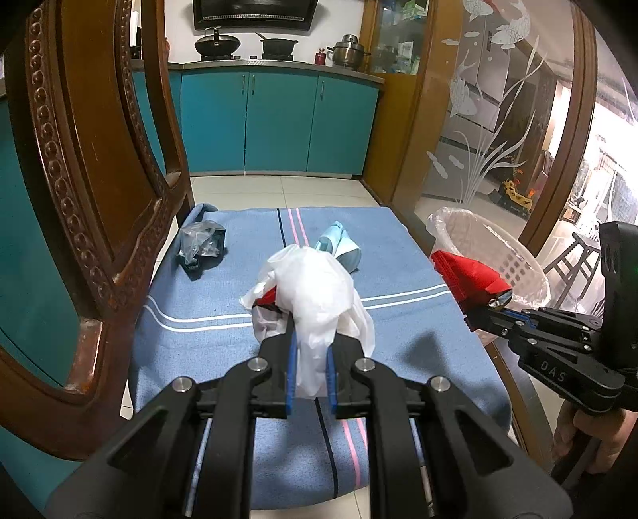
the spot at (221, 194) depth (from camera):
52.7 inches
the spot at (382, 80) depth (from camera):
48.9 inches
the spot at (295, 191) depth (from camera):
57.6 inches
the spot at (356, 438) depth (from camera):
6.8 inches
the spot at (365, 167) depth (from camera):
66.3 inches
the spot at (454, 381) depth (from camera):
8.4 inches
